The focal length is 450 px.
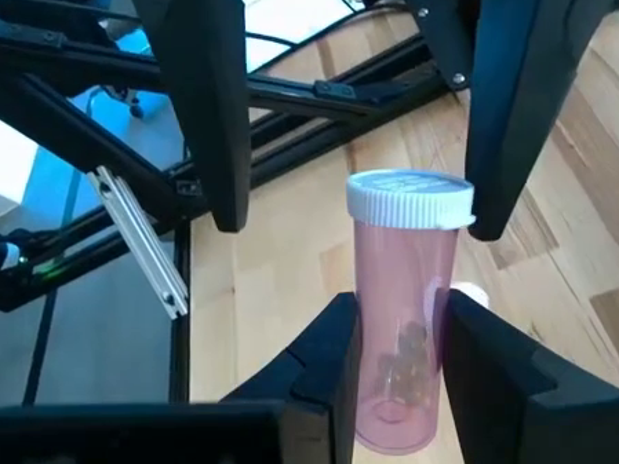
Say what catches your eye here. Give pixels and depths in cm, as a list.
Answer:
- pink medicine bottle (394, 328): 9.7 cm

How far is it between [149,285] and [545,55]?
45.5 cm

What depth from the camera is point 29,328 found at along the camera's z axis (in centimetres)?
200.0

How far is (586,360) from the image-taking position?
0.247 metres

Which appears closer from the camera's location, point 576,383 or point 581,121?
point 576,383

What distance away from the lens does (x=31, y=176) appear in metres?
2.734

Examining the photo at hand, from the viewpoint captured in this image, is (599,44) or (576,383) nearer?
(576,383)

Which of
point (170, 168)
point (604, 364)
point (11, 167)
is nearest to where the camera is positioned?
point (604, 364)

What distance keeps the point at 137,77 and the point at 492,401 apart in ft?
1.159

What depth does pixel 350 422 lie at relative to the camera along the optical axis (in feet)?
0.272

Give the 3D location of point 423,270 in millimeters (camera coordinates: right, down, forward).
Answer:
(24, 8, 90)

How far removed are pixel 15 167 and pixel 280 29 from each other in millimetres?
2609

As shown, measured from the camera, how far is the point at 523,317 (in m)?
0.276

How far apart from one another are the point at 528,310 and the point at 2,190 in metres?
2.872

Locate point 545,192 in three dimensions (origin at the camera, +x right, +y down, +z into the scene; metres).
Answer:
(0.170, -0.029, 0.306)

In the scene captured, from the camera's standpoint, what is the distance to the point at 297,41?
54.7 centimetres

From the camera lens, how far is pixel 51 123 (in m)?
0.373

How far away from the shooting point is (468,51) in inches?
14.61
